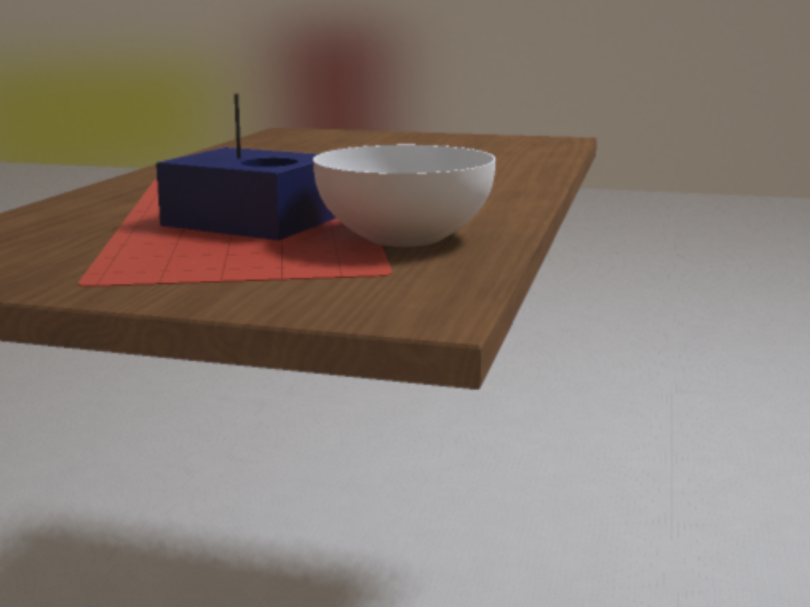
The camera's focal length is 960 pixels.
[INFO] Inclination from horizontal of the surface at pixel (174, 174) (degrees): 90
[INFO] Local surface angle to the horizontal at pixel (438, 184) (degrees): 85
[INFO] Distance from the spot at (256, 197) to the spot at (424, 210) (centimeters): 15.9
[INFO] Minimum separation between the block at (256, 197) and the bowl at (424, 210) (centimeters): 1.5
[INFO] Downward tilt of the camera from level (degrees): 18
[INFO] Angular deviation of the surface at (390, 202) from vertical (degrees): 16
